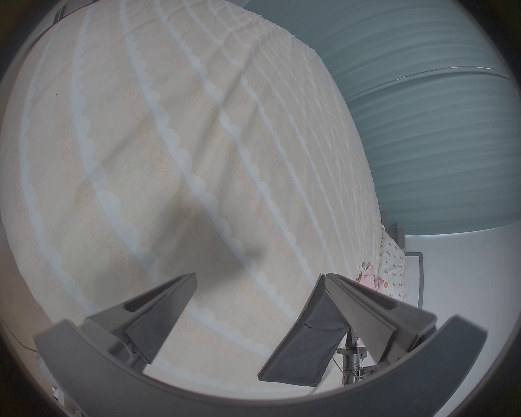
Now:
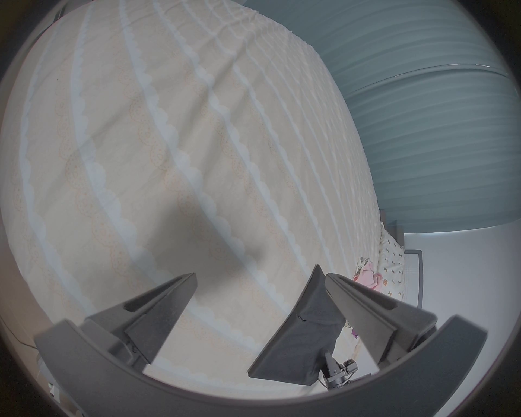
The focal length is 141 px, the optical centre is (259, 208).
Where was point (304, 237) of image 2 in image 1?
[310, 250]
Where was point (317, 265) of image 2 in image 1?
[322, 275]
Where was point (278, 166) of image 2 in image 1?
[286, 183]
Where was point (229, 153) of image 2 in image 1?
[242, 174]
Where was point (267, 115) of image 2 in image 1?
[275, 131]
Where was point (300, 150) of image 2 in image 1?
[306, 164]
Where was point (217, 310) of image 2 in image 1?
[232, 323]
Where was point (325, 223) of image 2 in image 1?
[329, 234]
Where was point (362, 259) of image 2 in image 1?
[364, 264]
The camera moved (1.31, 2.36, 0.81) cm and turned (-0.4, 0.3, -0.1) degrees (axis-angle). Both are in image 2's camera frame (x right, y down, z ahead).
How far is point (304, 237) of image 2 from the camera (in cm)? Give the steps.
Same point in image 1: (310, 250)
Lens distortion: small
Without the rotation = (310, 250) rotated by (0.4, -0.3, 0.1) degrees = (309, 249)
Parallax in y = 249 − 237 = 12 px
Pixels from centre = 249 − 208 = 41 px
Depth = (focal length × move down − pixels from centre × move ahead) / parallax = (141 × 2.36 − 41 × 0.81) / 12 = (332.76 − 33.21) / 12 = 299.55 / 12 = 25.0 cm
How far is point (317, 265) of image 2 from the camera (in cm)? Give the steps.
Same point in image 1: (322, 275)
Lens distortion: too large to triangulate
Depth ≈ 25.9 cm
